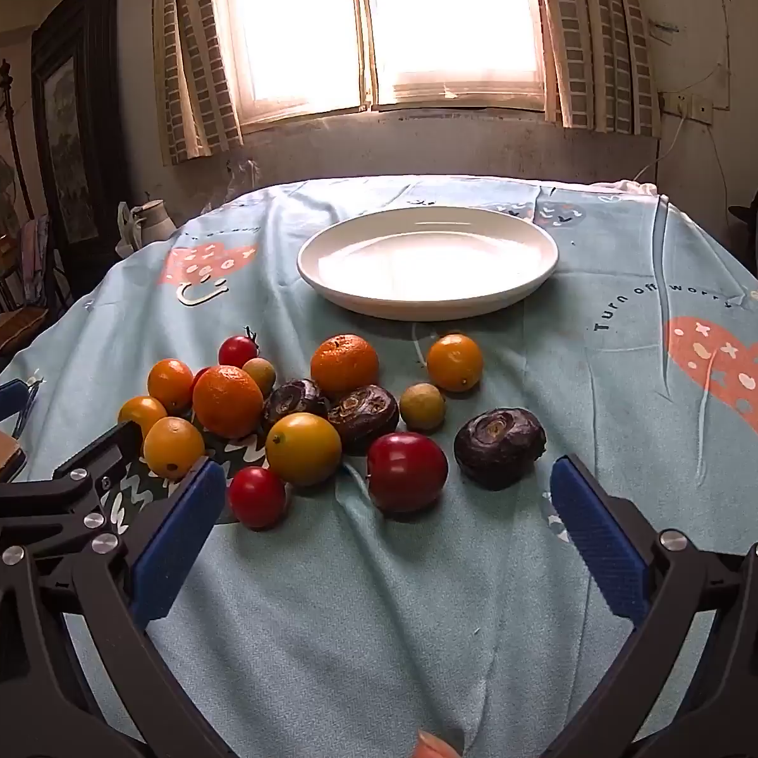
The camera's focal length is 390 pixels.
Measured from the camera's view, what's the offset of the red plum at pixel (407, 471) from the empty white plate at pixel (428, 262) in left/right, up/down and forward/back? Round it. left: 0.03 m / down: 0.14 m / back: 0.23 m
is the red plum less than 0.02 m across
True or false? false
